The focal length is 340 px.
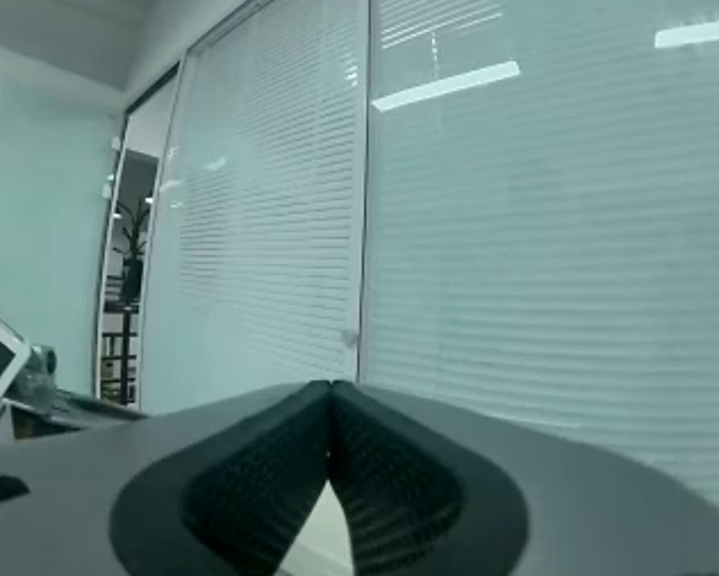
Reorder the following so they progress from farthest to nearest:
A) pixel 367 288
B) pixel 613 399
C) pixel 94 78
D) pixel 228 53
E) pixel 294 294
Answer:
1. pixel 94 78
2. pixel 228 53
3. pixel 294 294
4. pixel 367 288
5. pixel 613 399

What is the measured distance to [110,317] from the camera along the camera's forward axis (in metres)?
1.865

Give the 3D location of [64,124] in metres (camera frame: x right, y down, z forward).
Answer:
(-1.802, -0.933, 1.498)

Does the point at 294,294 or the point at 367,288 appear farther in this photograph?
the point at 294,294

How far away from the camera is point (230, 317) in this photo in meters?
0.934

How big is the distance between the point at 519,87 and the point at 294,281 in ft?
2.027

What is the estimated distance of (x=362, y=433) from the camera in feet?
0.324

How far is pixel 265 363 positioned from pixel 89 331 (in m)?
1.652

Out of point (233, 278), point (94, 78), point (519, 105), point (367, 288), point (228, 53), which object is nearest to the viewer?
point (519, 105)

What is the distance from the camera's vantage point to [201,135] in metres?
1.109

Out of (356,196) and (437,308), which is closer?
(437,308)

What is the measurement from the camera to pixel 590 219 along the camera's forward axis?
0.458 meters

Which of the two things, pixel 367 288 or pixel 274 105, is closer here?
pixel 367 288

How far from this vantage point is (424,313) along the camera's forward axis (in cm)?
61.7

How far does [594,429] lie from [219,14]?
1771 mm

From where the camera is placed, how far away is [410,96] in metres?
0.629

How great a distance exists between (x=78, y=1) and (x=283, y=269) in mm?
2596

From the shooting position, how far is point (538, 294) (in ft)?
1.659

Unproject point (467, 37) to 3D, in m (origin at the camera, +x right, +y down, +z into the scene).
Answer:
(0.225, -0.479, 0.551)

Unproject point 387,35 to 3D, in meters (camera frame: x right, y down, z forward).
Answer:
(0.077, -0.575, 0.658)

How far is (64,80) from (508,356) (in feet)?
8.646

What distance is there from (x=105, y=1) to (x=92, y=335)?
2.361 meters

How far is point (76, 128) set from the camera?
5.119ft
